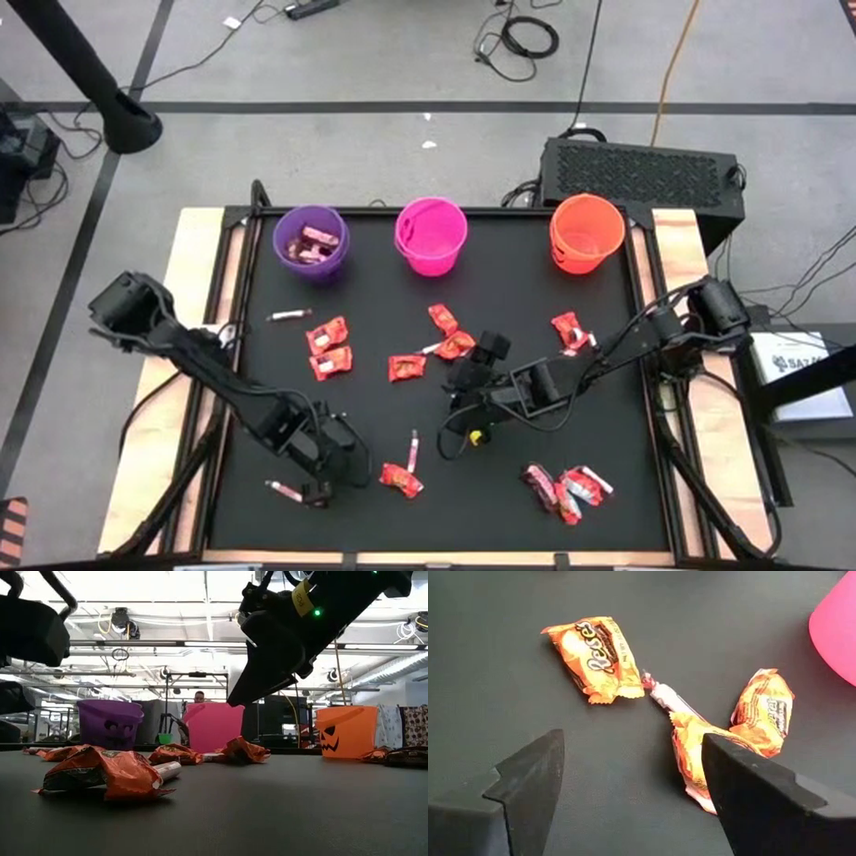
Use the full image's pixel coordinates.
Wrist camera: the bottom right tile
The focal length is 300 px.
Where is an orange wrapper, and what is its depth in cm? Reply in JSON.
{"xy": [595, 659], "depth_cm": 20.1}
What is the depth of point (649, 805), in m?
0.178
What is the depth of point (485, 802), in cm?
5.7
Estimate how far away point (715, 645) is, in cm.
25.3
